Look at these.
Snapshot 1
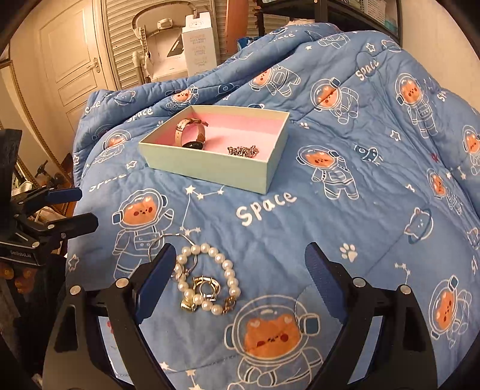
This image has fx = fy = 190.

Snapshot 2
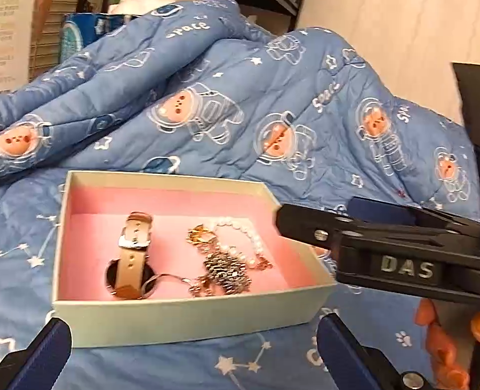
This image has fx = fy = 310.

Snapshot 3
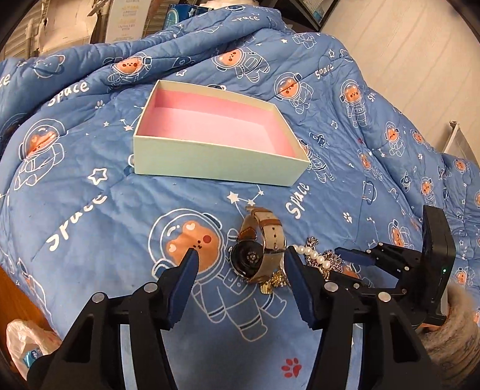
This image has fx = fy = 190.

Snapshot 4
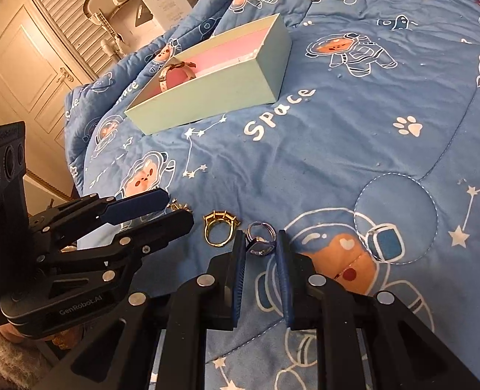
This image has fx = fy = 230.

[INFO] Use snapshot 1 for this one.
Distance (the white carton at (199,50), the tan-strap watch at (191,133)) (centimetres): 44.0
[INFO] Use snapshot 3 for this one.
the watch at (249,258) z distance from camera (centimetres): 15.9
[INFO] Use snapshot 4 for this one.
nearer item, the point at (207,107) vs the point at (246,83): point at (246,83)
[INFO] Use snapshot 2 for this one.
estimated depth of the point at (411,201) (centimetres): 52.0
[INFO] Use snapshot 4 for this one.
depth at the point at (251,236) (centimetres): 13.4
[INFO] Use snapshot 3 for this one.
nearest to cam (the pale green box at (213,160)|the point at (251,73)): pale green box at (213,160)
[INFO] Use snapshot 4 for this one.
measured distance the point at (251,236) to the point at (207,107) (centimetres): 14.9
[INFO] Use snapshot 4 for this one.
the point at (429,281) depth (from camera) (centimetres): 7.3
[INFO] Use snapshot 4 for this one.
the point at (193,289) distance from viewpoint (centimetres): 7.7
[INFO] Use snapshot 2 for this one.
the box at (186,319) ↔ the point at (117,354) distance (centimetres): 5.2
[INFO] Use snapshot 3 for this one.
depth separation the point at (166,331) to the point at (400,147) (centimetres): 31.6
